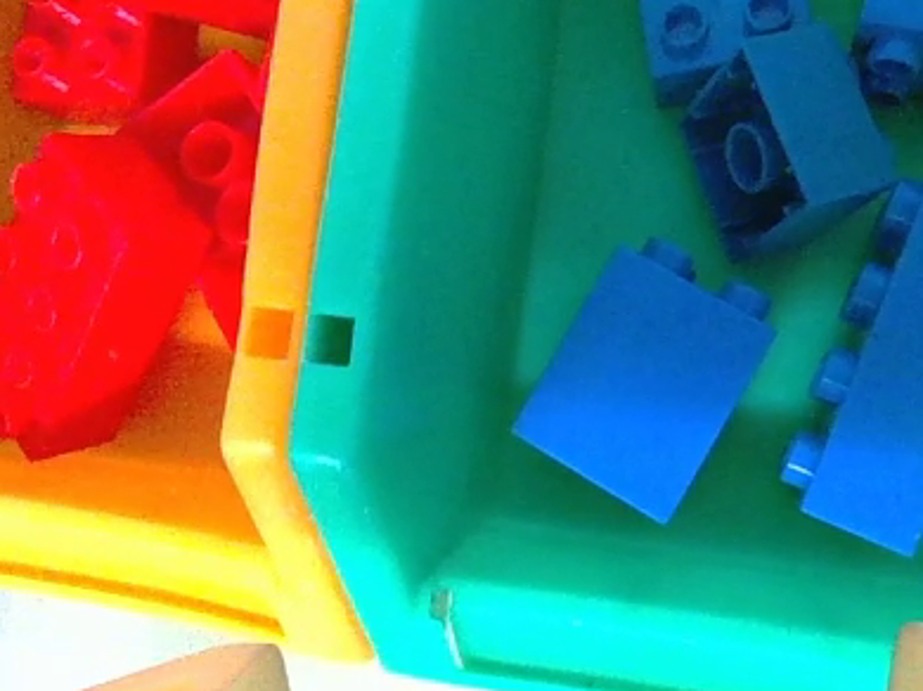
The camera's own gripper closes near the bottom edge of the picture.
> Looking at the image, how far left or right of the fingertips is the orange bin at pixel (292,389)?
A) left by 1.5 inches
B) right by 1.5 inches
A
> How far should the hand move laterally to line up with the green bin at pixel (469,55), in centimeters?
left by 1.8 centimeters
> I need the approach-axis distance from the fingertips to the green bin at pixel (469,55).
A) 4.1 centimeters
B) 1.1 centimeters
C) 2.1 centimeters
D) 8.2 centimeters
D
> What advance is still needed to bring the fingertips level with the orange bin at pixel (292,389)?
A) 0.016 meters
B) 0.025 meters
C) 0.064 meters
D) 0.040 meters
D
